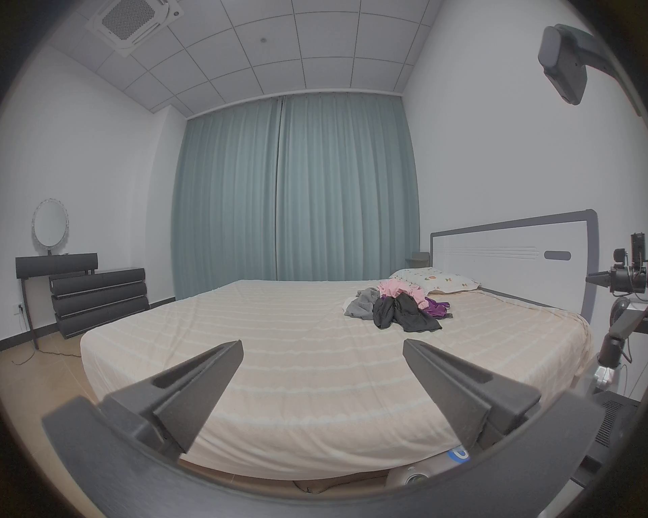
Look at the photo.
Query: distance from pixel (x=193, y=285) to pixel (x=453, y=329)? Report lengths in m.
Result: 2.74
Query: distance from pixel (x=414, y=252) to pixel (x=371, y=359)? Report lengths in m.
Result: 1.83
Query: distance from pixel (x=297, y=170) to pixel (x=390, y=381)? Report lengths in m.
Result: 2.12
